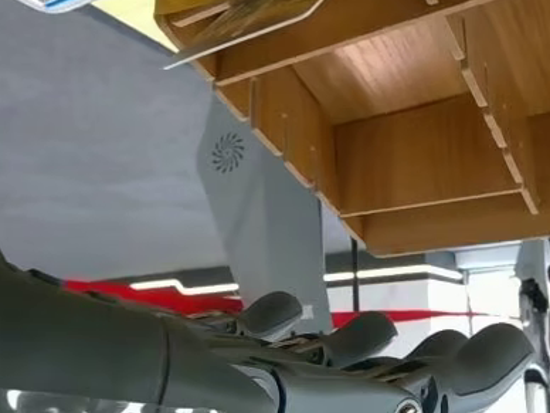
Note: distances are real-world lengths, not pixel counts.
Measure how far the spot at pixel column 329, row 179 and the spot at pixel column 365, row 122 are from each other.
3.4cm
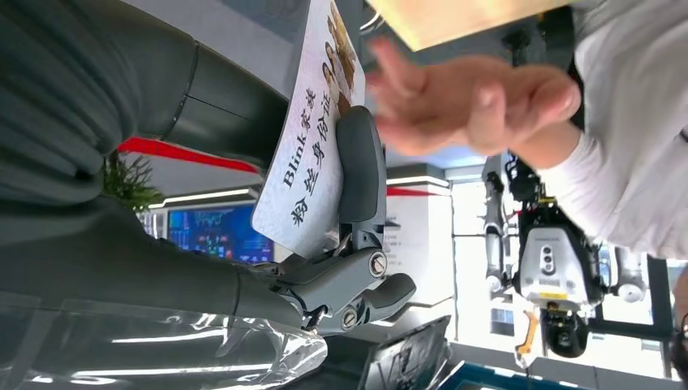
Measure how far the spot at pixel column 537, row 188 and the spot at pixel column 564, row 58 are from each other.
103.1cm
